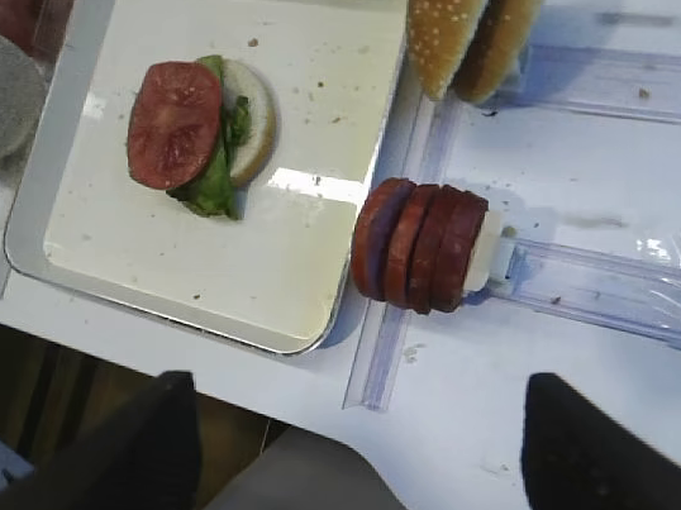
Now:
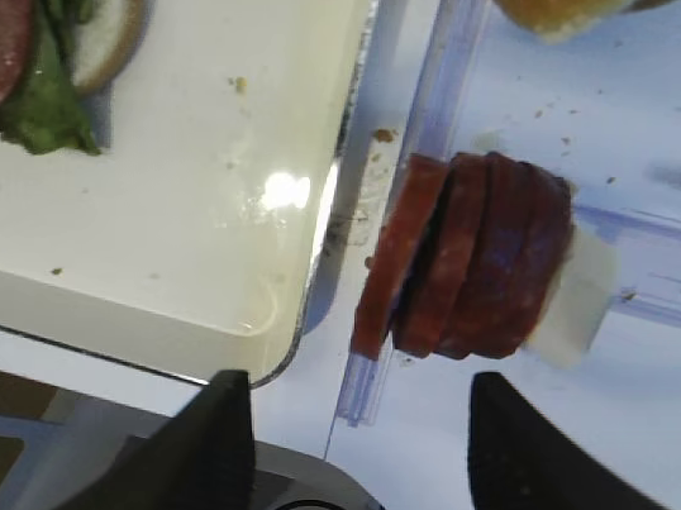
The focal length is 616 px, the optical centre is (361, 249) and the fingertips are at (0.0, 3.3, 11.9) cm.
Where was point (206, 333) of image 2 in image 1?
[279, 336]
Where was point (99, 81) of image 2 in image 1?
[243, 176]
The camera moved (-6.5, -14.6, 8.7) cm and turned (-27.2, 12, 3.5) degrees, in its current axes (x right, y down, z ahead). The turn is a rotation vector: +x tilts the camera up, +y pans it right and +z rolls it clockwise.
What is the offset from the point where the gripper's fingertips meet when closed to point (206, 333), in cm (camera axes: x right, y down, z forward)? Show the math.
Same point in image 1: (279, 336)
Lens distortion: small
With the camera's turn undone = (279, 336) rotated by (27.2, -12, -3.5) degrees = (129, 41)
Shift in y = 41 - 333 = -292 px
Pixels from centre = 41 - 249 = -208 px
Depth = (focal length × move down - pixels from centre × move ahead) / shift = (616 × (-14.6) - (-208) × 8.7) / (-292) = (-8993.6 - (-1809.6)) / (-292) = -7184 / (-292) = 24.6 cm
Right of the camera = (x - centre x) × depth / focal length = (206 - 361) × 24.6 / 616 = -6.2 cm
Down from the camera = (y - centre y) × depth / focal length = (333 - 249) × 24.6 / 616 = 3.4 cm
Offset = (right, down, depth) - fingertips = (-6.2, 3.4, 24.6) - (0.0, 3.3, 11.9) = (-6.2, 0.1, 12.7) cm
Between the fingers? no
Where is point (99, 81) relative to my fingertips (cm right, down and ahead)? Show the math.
Same point in image 1: (243, 176)
Lens distortion: small
With the camera's turn undone = (243, 176) rotated by (27.2, -12, -3.5) degrees = (42, -172)
Shift in y = -172 - 81 = -253 px
Pixels from centre = -172 - 249 = -421 px
Depth = (focal length × move down - pixels from centre × move ahead) / shift = (616 × (-14.6) - (-421) × 8.7) / (-253) = (-8993.6 - (-3662.7)) / (-253) = -5330.9 / (-253) = 21.1 cm
Right of the camera = (x - centre x) × depth / focal length = (99 - 361) × 21.1 / 616 = -9.0 cm
Down from the camera = (y - centre y) × depth / focal length = (81 - 249) × 21.1 / 616 = -5.8 cm
Offset = (right, down, depth) - fingertips = (-9.0, -5.8, 21.1) - (0.0, 3.3, 11.9) = (-9.0, -9.1, 9.2) cm
Between the fingers? no
